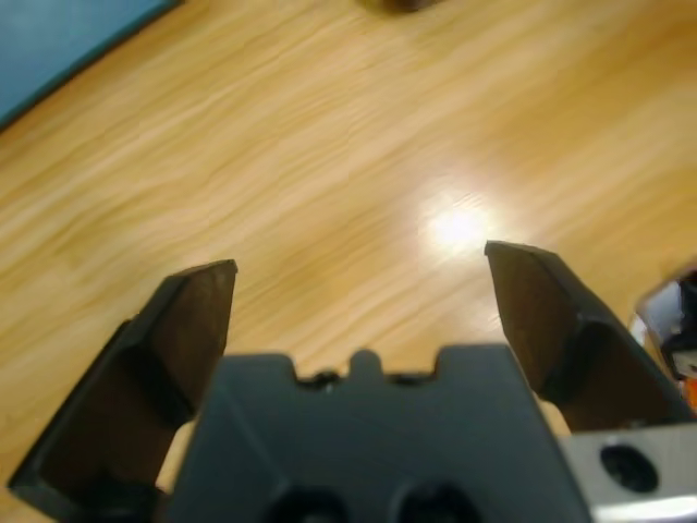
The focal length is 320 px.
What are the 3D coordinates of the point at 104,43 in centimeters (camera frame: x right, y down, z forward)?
(-16.7, -15.9, 20.8)

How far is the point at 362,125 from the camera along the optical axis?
238 mm

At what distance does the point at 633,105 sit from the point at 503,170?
12.4 centimetres

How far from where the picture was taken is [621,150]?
10.21 inches

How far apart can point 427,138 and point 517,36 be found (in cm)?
10.4

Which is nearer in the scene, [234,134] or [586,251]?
[234,134]

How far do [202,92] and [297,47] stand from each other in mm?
74

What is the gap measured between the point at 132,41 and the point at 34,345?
0.23 metres

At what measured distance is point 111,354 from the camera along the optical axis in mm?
68

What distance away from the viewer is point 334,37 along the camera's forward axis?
0.753 feet

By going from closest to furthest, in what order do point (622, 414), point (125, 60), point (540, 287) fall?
point (622, 414), point (540, 287), point (125, 60)

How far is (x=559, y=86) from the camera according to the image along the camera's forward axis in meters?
0.25

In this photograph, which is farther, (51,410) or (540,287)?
(51,410)

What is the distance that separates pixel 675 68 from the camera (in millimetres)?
257

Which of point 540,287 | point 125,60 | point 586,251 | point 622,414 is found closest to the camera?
point 622,414

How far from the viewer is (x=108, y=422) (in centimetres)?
6.5

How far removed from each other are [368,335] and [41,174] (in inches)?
10.19

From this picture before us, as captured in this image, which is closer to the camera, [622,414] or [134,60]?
[622,414]

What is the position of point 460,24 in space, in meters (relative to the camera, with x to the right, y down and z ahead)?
(0.077, -0.191, 0.237)

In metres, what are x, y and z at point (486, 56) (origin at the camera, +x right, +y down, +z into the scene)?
(0.098, -0.170, 0.241)

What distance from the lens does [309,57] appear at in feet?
0.75

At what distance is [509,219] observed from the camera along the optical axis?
25.6cm

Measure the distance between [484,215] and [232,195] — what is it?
0.19 metres
